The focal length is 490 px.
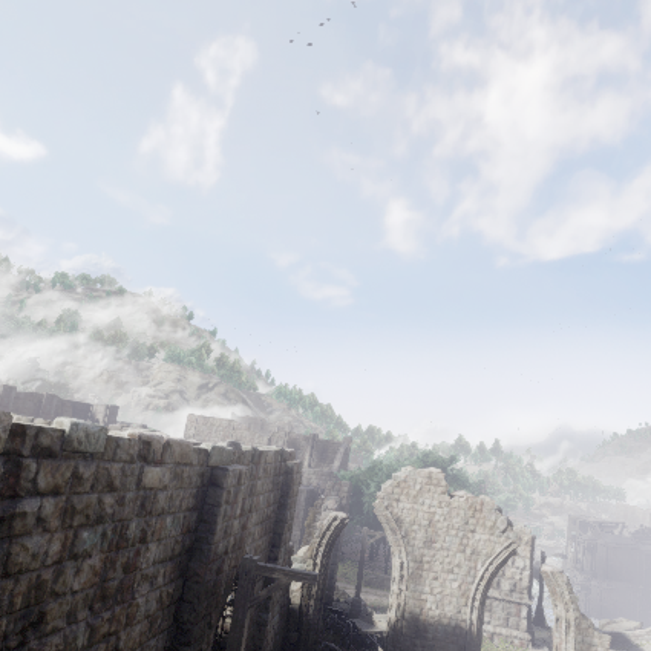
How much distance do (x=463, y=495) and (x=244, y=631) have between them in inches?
441

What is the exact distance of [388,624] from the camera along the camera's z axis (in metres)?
17.4

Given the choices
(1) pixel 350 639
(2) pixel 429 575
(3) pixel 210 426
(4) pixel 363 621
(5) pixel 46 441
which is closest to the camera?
(5) pixel 46 441

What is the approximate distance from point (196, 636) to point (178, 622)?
0.46 m

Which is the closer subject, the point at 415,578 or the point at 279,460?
the point at 279,460

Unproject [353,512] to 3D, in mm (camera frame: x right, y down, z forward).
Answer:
(2962, 19333, 48457)

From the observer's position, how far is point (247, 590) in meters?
9.31

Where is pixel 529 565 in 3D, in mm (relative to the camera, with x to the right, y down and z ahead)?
(11362, 13539, 25671)

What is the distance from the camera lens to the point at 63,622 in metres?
6.16

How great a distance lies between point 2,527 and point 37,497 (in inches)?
18.6

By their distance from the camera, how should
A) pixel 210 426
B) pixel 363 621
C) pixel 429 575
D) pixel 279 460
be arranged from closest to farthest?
pixel 279 460
pixel 429 575
pixel 363 621
pixel 210 426

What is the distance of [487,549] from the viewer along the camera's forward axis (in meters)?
17.3

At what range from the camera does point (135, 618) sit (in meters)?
7.68

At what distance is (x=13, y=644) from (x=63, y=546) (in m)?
1.04

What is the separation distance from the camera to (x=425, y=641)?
16835 millimetres

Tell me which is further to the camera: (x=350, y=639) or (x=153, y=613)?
(x=350, y=639)

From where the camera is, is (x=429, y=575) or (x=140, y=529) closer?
(x=140, y=529)

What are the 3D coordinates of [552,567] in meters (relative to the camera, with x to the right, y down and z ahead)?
(8.31, 8.96, 16.83)

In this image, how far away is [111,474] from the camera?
680 cm

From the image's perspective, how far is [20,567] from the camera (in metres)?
5.42

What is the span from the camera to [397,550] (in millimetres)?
17782

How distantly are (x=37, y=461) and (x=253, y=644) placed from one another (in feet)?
37.1

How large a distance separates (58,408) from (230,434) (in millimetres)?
19725
